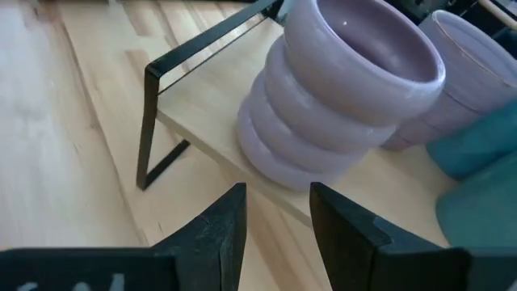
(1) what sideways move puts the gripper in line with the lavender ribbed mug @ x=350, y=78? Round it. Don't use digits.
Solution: Right: three centimetres
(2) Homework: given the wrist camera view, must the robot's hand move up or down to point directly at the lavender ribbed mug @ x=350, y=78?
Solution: Up
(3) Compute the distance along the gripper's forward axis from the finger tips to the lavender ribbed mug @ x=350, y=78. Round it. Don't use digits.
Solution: Two centimetres
